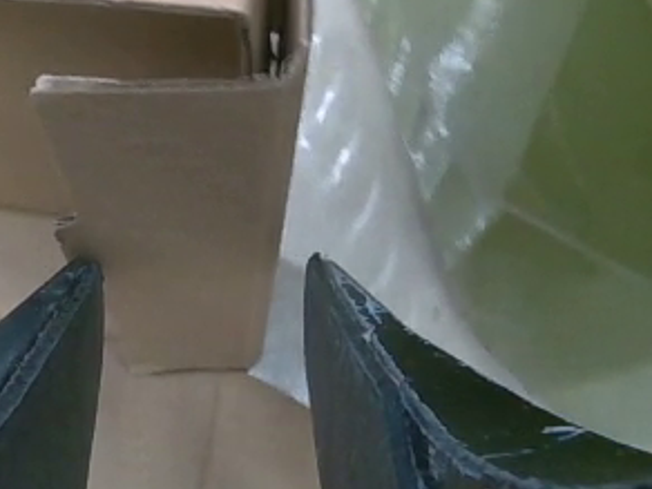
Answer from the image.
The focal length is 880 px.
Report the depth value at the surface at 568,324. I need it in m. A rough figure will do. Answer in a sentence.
The surface at 568,324 is at a depth of 0.16 m.
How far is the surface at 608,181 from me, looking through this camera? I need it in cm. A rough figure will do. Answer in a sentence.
The distance between the lens and the surface at 608,181 is 11 cm.
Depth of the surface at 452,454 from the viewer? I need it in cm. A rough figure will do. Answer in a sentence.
Looking through the camera, the surface at 452,454 is about 7 cm away.
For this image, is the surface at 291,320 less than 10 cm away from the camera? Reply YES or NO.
NO
